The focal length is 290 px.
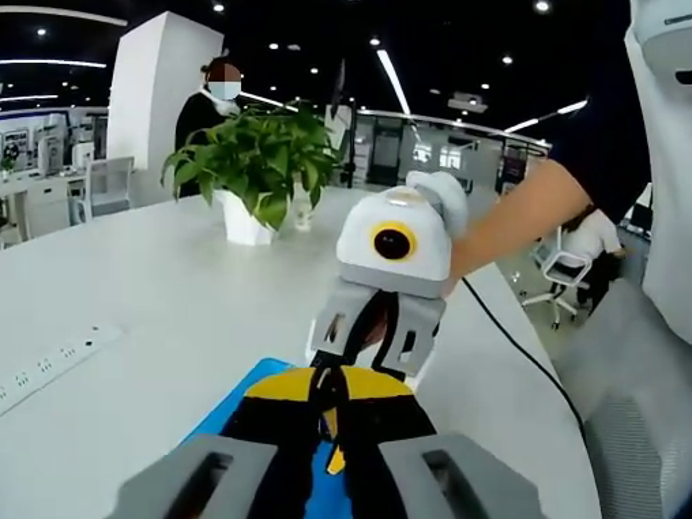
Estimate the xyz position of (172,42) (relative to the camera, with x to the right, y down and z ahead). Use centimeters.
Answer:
(-179.6, -225.9, 195.4)

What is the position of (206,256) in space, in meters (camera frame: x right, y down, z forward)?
(-0.292, -0.003, 0.554)

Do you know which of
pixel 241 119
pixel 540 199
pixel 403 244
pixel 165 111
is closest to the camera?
pixel 403 244

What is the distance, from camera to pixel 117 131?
2.240 m

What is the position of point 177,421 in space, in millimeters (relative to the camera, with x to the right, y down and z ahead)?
(-150, 153, 200)

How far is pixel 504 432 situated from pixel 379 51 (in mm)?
4358

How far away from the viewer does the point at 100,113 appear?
10.979 ft

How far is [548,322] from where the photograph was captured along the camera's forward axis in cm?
183.0

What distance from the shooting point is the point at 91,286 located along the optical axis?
1.160ft

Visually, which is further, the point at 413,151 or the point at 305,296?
the point at 413,151

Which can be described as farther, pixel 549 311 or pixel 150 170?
pixel 150 170

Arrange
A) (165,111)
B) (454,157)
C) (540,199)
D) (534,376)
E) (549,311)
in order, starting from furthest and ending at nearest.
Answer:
(454,157)
(165,111)
(549,311)
(534,376)
(540,199)

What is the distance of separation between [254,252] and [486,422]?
0.544 m

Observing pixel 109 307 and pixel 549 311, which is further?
pixel 549 311

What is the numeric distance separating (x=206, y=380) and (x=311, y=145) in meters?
0.501

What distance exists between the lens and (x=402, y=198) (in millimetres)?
175

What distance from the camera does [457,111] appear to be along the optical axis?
5.168 m

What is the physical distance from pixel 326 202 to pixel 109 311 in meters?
1.054

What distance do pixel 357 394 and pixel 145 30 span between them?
12.339ft

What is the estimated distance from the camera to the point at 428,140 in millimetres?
5493

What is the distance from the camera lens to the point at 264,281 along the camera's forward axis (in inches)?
19.58

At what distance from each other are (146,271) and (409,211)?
50.2cm

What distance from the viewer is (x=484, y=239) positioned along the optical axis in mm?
262
